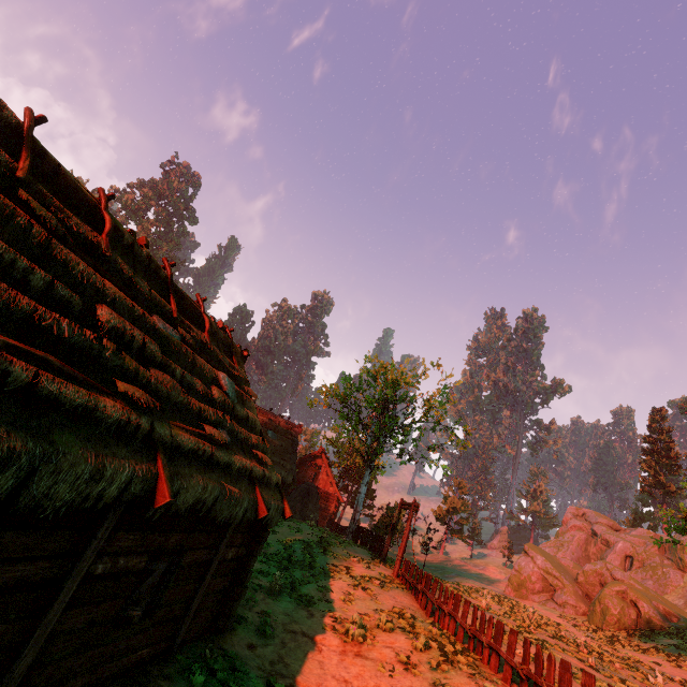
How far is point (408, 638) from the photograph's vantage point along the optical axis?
1067 cm

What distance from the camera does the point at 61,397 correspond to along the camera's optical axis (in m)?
4.28

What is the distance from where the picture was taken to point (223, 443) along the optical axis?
833cm

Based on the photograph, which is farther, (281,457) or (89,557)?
(281,457)

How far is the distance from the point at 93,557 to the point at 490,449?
84.6 metres

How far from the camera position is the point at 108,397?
521 centimetres

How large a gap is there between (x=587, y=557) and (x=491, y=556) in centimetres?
2500

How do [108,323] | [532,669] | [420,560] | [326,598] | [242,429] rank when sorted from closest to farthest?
1. [108,323]
2. [242,429]
3. [532,669]
4. [326,598]
5. [420,560]

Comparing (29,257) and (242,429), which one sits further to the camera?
(242,429)

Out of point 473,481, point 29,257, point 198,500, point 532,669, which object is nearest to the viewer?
point 29,257

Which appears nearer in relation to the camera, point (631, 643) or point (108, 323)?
point (108, 323)

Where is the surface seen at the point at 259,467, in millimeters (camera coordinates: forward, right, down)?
(9695, -2378, 3499)

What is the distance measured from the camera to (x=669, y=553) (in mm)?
35156

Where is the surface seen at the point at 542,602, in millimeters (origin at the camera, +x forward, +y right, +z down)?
(31188, 18079, 23537)

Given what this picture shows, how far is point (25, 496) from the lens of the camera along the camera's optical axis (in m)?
3.76

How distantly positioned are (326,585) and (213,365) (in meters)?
11.5

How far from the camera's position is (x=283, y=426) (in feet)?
105

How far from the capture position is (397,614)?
1262cm

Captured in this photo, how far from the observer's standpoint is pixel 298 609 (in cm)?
1210

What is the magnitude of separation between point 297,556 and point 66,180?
61.4ft

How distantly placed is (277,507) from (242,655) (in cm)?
343

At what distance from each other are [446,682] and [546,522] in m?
69.8

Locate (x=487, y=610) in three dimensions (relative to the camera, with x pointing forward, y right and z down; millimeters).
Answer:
(18312, 7697, 14221)
